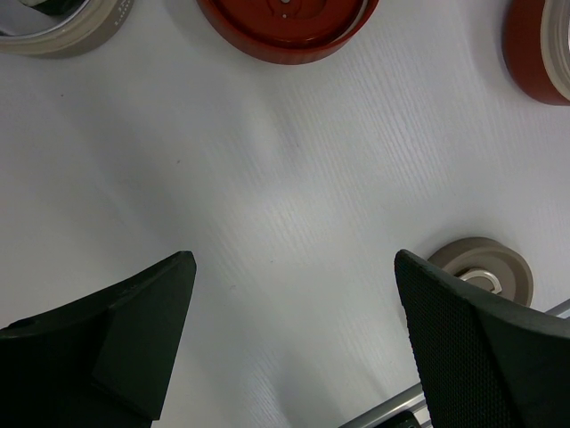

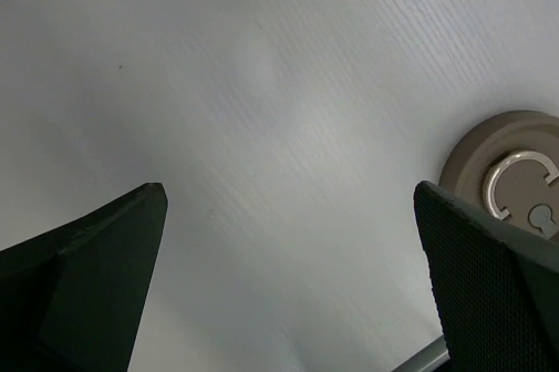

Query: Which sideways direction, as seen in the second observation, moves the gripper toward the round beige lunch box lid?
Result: right
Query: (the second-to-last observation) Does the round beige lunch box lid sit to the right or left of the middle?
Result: right
